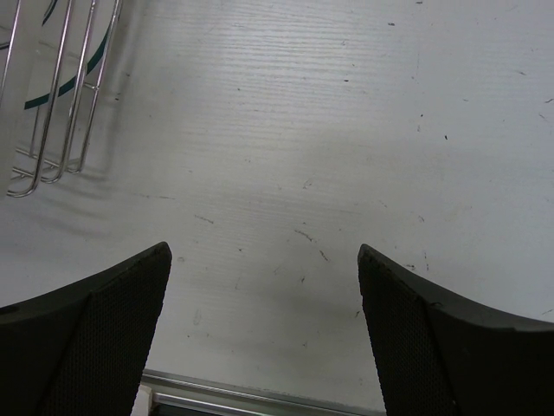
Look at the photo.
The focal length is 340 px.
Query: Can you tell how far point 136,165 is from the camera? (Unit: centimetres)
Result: It's about 27 centimetres away.
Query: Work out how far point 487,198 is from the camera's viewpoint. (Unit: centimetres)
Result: About 24 centimetres.
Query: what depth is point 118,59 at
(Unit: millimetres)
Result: It's roughly 255 millimetres from the lens.
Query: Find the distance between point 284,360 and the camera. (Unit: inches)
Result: The camera is 11 inches from point 284,360.
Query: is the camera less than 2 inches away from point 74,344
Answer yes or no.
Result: no
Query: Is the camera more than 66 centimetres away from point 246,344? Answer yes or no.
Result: no
